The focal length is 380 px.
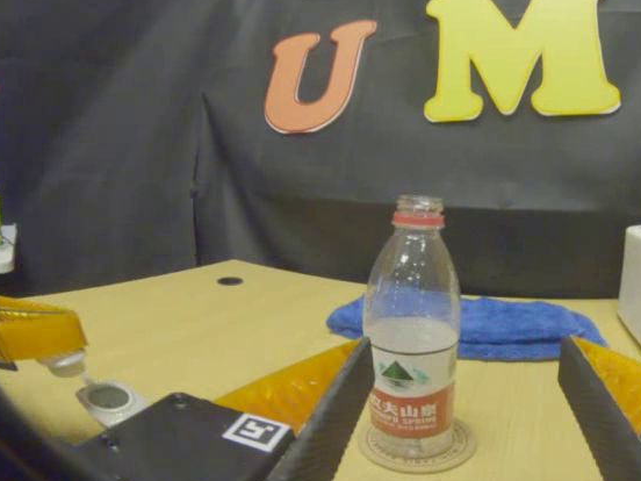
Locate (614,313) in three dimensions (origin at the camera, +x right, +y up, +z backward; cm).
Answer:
(44.7, -15.8, -45.3)

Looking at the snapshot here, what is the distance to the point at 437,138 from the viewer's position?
65.2 cm

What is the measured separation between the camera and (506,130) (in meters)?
0.554

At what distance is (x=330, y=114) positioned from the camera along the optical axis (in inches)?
33.50

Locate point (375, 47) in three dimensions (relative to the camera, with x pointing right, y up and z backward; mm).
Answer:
(96, 503, -759)

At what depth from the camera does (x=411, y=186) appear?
0.702 metres

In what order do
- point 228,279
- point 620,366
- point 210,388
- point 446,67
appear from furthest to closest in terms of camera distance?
point 228,279, point 446,67, point 210,388, point 620,366

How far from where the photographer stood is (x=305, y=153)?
0.910m

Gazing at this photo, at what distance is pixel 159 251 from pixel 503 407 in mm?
1191

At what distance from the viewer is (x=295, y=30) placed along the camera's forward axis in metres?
0.970

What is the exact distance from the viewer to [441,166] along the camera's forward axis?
65.2 cm

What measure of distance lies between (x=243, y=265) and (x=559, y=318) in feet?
2.559

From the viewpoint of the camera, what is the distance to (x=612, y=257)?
47.9cm

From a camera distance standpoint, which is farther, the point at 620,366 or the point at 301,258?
the point at 301,258

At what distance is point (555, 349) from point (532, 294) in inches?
9.70

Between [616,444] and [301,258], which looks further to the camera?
[301,258]

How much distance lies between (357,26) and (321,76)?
172 millimetres
